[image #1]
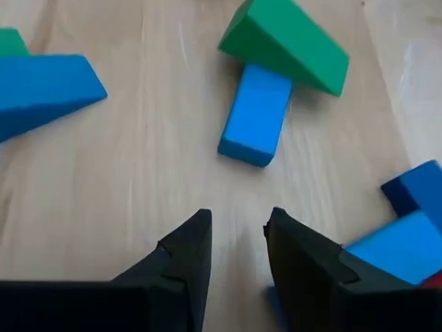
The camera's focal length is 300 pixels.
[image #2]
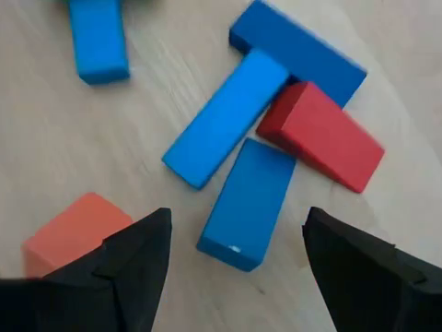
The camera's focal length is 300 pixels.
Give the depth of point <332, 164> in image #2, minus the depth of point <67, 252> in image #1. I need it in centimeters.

3.5

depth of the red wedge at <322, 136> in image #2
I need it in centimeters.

14.5

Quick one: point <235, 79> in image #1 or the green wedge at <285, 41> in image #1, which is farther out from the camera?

point <235, 79> in image #1

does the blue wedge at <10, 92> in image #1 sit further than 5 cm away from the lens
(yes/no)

Yes.

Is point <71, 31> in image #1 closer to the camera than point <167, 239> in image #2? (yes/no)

No.

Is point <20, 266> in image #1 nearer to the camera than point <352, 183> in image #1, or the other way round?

point <20, 266> in image #1

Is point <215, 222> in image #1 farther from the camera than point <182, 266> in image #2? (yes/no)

No.

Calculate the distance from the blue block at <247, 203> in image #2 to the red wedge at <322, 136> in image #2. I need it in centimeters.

4.8

